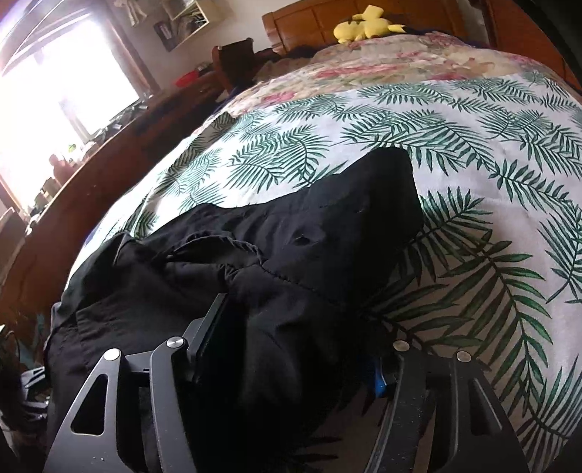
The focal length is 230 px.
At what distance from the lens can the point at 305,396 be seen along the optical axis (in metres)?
0.077

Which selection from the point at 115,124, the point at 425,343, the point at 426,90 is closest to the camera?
the point at 425,343

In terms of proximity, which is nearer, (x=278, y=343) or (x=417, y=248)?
(x=278, y=343)

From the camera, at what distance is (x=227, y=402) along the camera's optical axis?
2.86 inches

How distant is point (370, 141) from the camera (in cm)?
24.8

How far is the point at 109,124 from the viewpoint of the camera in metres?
0.966

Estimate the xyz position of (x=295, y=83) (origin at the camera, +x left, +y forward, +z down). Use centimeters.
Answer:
(-1.9, 70.8, -56.5)

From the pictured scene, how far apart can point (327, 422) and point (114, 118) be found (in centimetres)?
188.3

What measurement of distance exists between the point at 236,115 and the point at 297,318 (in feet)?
2.225

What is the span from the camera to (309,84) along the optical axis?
607 millimetres

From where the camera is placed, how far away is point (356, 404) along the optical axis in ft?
0.289

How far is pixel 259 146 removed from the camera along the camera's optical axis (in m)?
0.368

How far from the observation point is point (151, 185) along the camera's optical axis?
51.1 centimetres

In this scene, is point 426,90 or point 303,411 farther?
point 426,90

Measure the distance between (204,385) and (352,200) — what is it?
0.381 feet

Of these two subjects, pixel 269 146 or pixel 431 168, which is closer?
pixel 431 168

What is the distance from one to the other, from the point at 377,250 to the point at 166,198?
0.395m

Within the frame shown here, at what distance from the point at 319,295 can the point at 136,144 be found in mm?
1404

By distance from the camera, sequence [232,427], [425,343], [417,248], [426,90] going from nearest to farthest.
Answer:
[232,427]
[425,343]
[417,248]
[426,90]

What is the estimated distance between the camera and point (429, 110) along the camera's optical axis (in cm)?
25.5

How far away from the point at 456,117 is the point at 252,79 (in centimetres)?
130.5

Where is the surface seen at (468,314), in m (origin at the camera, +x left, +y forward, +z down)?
(-0.100, 0.093, 0.043)

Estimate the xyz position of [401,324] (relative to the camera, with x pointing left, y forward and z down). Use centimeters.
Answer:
(-6.2, 10.9, 4.8)
